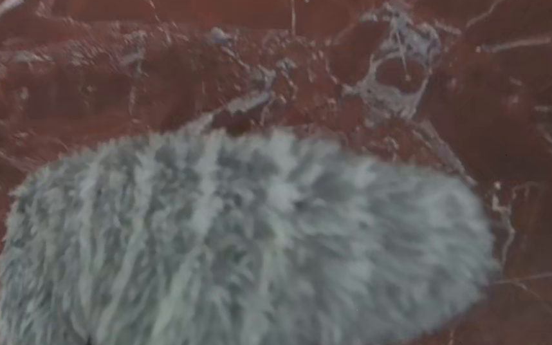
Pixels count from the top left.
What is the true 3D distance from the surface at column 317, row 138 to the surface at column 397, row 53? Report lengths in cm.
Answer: Around 5.1 cm
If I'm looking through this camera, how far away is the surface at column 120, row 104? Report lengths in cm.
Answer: Around 18.9 cm
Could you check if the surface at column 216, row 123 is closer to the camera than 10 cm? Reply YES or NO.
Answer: NO
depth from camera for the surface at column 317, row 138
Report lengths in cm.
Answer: Around 20.6 cm
